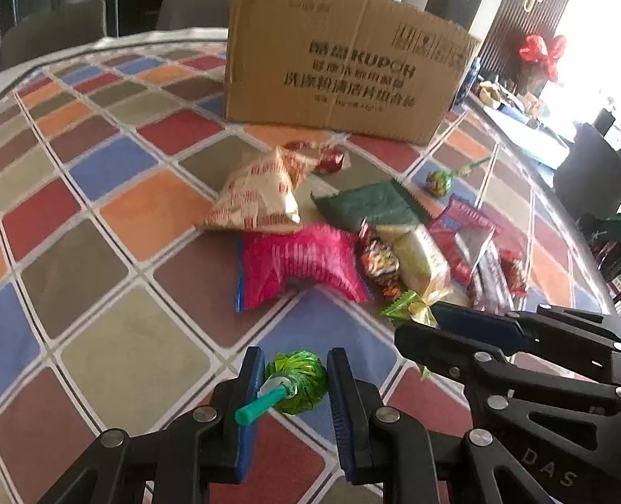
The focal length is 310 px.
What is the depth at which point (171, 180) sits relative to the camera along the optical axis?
0.710 feet

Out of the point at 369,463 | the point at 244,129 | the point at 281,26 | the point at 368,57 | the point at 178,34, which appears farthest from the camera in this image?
the point at 178,34

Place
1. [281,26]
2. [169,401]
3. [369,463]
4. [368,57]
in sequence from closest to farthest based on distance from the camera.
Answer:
[369,463], [169,401], [281,26], [368,57]

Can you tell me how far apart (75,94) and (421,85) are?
1.408 feet

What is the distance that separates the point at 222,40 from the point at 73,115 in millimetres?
355

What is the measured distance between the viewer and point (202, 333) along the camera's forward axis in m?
0.15

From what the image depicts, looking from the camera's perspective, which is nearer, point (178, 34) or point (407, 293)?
point (407, 293)

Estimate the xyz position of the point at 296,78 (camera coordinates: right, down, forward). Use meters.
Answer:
(-0.010, -0.155, 0.246)

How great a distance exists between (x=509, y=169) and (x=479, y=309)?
0.30 metres

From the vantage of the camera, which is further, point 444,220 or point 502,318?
point 444,220

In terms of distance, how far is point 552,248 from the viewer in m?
0.29

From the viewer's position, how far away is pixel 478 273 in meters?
0.21

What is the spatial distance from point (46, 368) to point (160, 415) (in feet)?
0.25

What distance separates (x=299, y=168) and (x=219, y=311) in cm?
10.4

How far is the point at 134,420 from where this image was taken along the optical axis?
0.12 m

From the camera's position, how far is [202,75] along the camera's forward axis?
350mm

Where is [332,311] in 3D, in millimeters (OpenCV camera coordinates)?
(13, 34, 178)

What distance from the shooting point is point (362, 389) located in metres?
0.10

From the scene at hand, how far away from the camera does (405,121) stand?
29.8cm

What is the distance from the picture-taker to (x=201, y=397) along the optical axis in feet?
0.43

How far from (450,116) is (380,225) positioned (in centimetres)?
35.1

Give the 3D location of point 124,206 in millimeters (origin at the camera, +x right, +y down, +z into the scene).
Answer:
(-132, -36, 193)

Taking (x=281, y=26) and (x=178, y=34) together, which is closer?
(x=281, y=26)
